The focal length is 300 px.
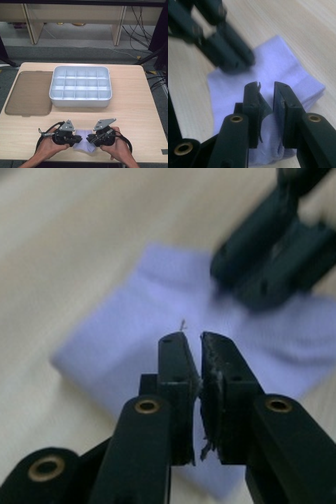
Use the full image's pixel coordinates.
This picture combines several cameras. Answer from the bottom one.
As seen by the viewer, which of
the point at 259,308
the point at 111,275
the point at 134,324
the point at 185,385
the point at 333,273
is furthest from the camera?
the point at 333,273

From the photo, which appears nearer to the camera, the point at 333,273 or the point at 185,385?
the point at 185,385

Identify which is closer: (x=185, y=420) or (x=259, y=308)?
(x=185, y=420)

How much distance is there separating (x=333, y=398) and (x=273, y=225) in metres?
0.097

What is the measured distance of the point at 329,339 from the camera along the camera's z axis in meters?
0.147

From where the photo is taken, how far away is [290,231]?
0.104 metres

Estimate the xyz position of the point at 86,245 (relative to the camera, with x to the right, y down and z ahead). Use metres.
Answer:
(-0.045, -0.050, 0.168)

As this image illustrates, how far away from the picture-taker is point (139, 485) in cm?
4.8

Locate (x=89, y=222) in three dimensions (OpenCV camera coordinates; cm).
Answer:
(-4.6, -6.6, 17.6)

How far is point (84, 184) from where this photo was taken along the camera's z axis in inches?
7.50

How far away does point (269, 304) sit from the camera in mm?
108

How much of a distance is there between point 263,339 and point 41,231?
131 millimetres

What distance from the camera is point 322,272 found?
0.103 metres

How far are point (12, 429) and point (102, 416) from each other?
3.5 cm

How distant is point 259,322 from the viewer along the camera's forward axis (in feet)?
0.489

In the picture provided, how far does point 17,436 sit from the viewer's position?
11.6cm

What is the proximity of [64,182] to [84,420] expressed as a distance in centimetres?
14.7
